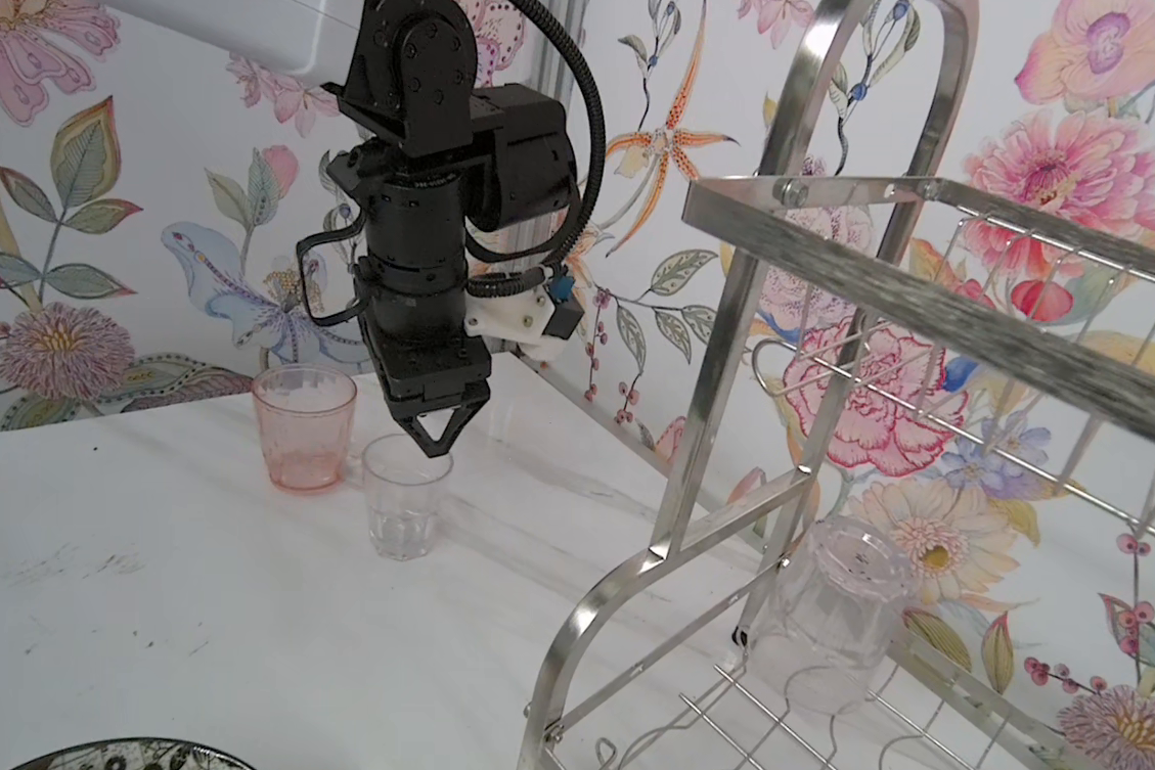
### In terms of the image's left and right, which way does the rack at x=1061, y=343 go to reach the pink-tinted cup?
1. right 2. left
2

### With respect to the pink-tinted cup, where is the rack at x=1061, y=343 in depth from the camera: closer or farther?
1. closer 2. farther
1

